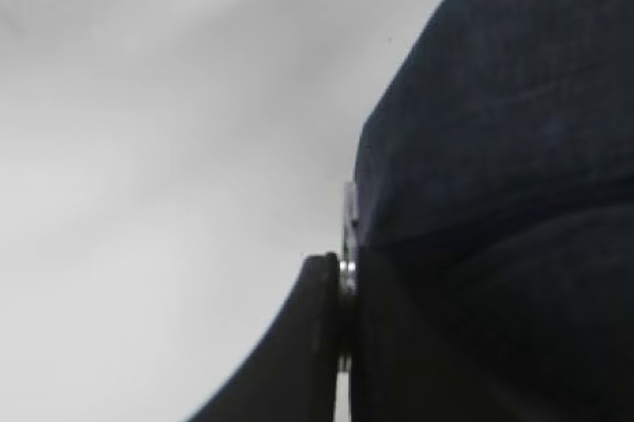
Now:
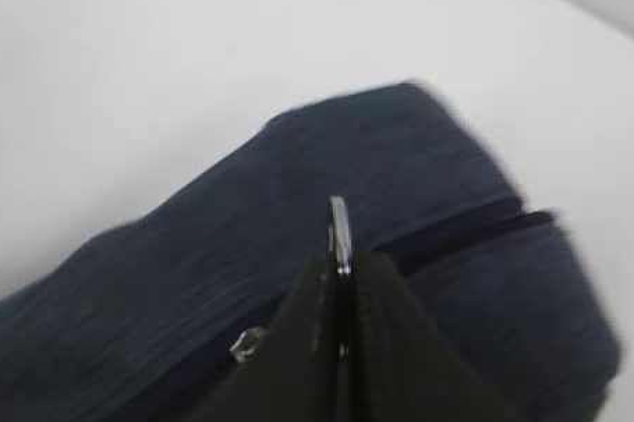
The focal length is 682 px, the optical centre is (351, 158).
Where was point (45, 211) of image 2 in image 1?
[316, 60]
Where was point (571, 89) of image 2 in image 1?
out of view
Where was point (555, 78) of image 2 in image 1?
out of view
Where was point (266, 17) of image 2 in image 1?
out of view
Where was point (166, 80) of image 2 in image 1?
out of view
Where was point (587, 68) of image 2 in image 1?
out of view
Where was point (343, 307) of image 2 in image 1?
on the gripper
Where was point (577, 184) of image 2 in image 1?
out of view
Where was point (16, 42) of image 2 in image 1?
out of view
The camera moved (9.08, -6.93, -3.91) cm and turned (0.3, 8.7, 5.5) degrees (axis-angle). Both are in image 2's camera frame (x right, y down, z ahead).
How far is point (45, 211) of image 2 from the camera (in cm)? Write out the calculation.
Same point in image 1: (316, 60)
Lens distortion: small
With the camera's turn undone = (316, 60) rotated by (-0.3, -8.7, -5.5) degrees = (201, 71)
Disparity in x = 201 − 45 = 156 px
Pixels from centre = 201 − 351 = -150 px
Depth = (focal length × move right − pixels from centre × move ahead) / disparity = (682 × 9.08 − (-150) × (-3.91)) / 156 = (6192.56 − 586.5) / 156 = 5606.06 / 156 = 35.9 cm
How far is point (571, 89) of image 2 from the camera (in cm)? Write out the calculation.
Same point in image 1: out of view, so can't triangulate
Estimated depth ≈ 42.6 cm
